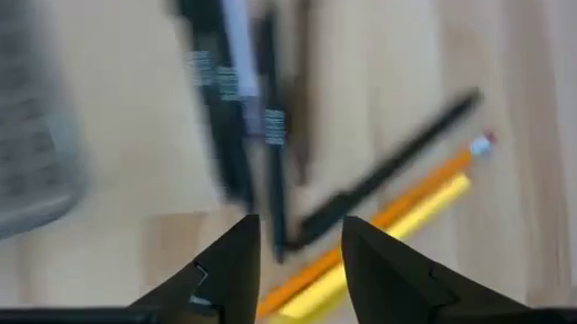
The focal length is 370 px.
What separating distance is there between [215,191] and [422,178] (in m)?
0.118

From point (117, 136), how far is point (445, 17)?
19.9 cm

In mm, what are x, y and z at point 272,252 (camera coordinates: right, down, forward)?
(-9, 48, 195)

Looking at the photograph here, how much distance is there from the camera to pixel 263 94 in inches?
7.67

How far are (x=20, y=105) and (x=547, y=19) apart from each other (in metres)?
0.306

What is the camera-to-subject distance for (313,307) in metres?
0.187

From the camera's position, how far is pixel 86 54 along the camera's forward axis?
18.1 cm

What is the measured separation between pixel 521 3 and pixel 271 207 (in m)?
0.200

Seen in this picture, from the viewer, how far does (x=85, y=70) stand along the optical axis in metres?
0.180

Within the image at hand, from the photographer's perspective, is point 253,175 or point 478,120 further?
point 478,120

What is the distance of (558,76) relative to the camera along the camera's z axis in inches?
9.32

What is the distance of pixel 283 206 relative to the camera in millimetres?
194

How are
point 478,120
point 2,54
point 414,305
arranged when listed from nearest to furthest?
point 414,305
point 2,54
point 478,120

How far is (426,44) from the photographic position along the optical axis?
21.9cm

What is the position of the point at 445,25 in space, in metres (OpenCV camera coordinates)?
(0.093, -0.081, 0.223)

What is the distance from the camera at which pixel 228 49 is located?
0.194 meters

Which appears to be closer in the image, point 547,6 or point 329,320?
point 329,320

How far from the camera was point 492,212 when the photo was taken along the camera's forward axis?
223mm

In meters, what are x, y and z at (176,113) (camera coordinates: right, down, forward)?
(-0.059, -0.025, 0.188)

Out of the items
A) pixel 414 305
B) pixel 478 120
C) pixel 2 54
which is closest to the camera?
pixel 414 305

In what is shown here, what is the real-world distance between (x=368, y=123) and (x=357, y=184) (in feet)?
0.116

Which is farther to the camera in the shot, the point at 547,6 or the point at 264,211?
the point at 547,6

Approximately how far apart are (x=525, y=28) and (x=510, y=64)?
0.084 feet
